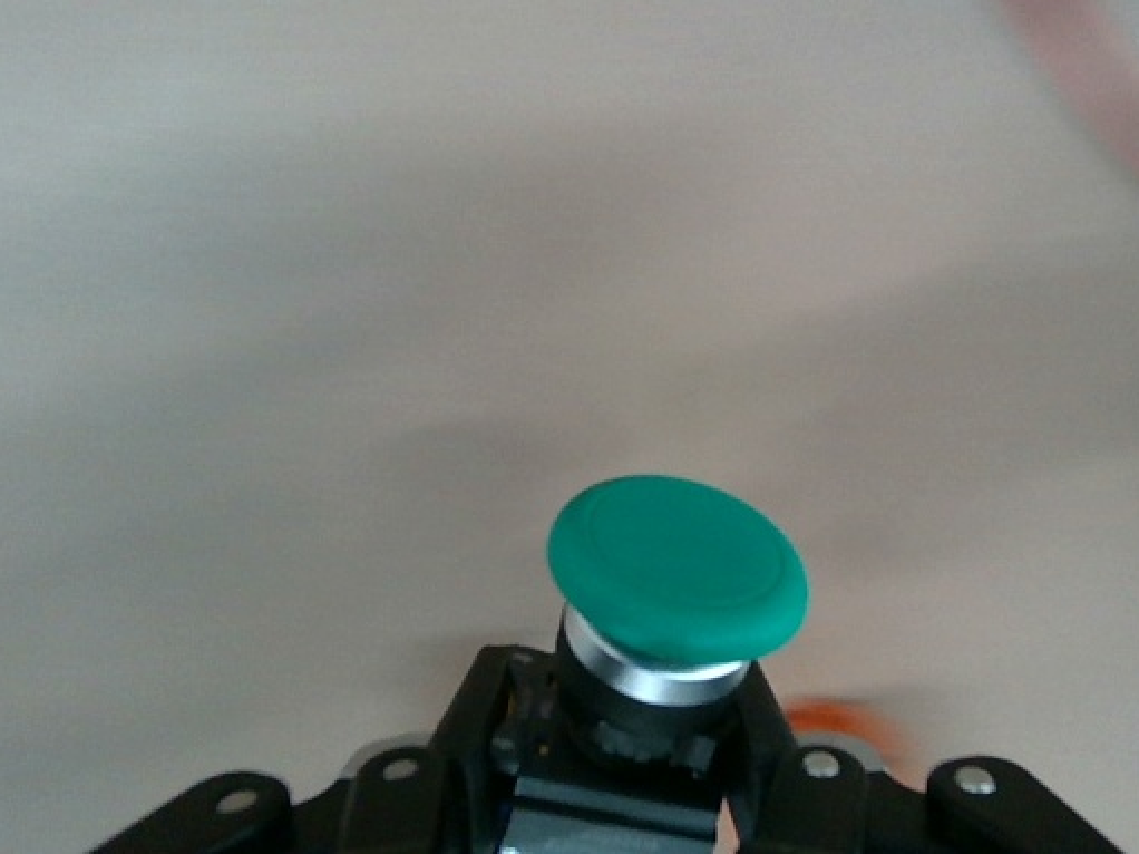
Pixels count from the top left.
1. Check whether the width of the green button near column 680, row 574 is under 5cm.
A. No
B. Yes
B
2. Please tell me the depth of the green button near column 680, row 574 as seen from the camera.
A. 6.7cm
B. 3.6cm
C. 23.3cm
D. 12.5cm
D
